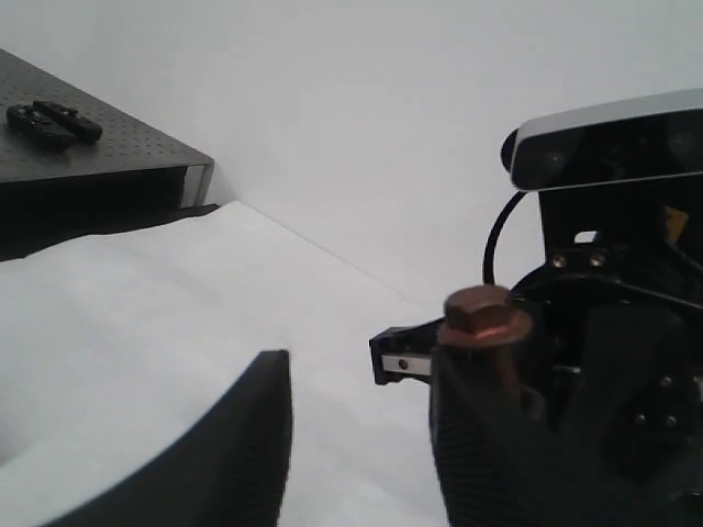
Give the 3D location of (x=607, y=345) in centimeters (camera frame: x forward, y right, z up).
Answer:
(15.9, 7.5, -3.1)

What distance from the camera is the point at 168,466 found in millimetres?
74

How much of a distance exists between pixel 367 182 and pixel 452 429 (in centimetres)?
68.4

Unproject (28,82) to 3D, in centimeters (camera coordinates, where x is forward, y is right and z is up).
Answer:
(86.2, -51.0, 24.8)

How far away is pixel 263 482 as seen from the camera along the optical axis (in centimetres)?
8.9

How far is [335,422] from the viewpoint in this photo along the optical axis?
1.582 ft

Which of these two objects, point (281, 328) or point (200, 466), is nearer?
point (200, 466)

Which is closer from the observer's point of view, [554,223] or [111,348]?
[554,223]

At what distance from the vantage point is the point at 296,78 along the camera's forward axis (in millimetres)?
781

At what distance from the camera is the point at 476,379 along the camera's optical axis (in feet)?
0.323

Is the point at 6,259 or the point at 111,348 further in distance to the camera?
the point at 6,259

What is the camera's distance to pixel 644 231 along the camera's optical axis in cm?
18.7

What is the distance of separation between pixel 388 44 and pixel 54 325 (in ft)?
1.685

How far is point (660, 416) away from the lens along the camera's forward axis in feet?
0.482

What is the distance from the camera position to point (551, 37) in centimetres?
64.4

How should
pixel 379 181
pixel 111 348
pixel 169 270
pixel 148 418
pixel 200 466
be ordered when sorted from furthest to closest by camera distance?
pixel 379 181
pixel 169 270
pixel 111 348
pixel 148 418
pixel 200 466

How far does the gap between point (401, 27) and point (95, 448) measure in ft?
1.921

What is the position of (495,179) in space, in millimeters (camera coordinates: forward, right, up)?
(703, 186, 79)

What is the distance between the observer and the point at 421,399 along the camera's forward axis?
1.855ft

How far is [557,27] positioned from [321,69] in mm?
309

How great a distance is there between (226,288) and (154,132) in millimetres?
386

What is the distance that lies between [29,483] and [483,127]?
591 millimetres

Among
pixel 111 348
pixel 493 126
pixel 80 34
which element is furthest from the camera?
pixel 80 34
